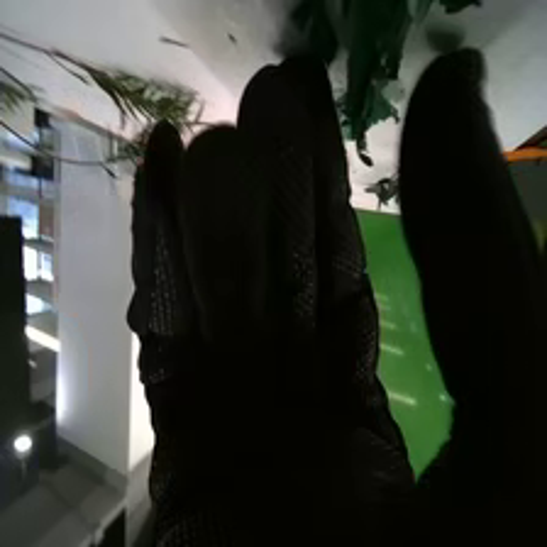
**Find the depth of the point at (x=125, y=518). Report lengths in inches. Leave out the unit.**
111.2

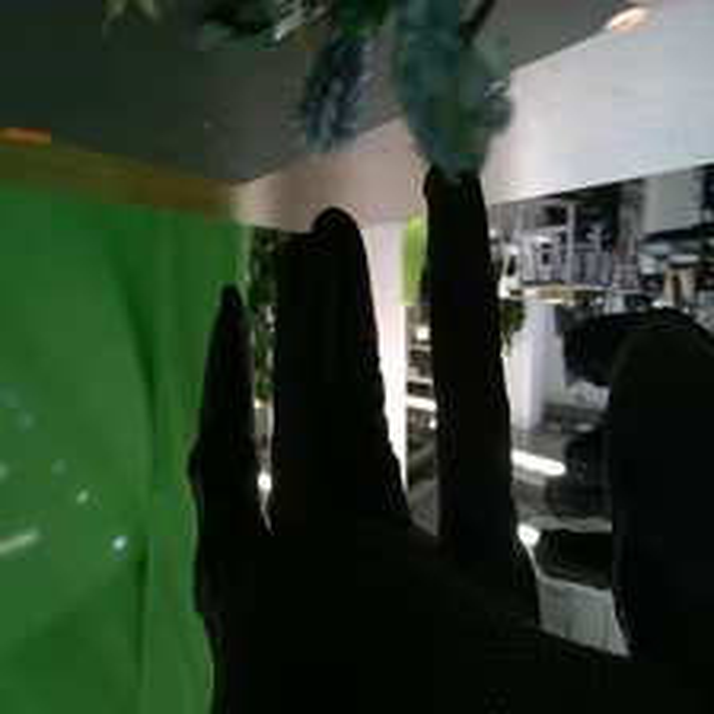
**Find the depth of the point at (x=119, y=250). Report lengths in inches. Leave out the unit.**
43.9

